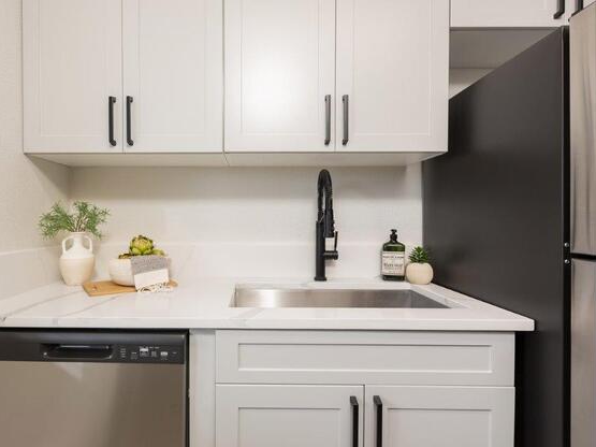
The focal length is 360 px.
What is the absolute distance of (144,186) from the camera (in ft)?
5.34

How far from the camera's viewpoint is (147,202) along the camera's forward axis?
64.1 inches

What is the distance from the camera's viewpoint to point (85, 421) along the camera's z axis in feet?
3.16

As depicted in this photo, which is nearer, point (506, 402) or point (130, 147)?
point (506, 402)

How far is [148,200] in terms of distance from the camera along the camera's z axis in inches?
64.1

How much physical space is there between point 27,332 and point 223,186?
928 millimetres

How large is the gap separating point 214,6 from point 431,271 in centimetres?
133

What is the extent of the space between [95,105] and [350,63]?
3.08 feet

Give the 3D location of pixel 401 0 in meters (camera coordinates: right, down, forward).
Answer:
(0.37, -0.80, 1.32)

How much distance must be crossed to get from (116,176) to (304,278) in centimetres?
98

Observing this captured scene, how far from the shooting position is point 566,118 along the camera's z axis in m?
0.91

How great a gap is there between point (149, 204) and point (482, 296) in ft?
4.59

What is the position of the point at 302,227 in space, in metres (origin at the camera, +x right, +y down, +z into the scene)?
(0.02, 0.02, 1.68)

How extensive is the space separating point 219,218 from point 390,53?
972 millimetres

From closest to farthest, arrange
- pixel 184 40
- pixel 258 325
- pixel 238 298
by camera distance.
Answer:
pixel 258 325, pixel 184 40, pixel 238 298

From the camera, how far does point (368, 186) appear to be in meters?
1.70

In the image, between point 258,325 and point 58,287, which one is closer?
point 258,325

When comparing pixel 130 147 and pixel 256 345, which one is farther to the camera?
pixel 130 147

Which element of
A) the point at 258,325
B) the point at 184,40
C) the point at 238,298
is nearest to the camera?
the point at 258,325

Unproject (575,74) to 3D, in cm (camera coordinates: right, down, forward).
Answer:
(65, -35, 89)

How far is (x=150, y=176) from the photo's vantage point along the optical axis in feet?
5.35

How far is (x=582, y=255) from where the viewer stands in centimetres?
89

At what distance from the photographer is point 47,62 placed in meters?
1.26
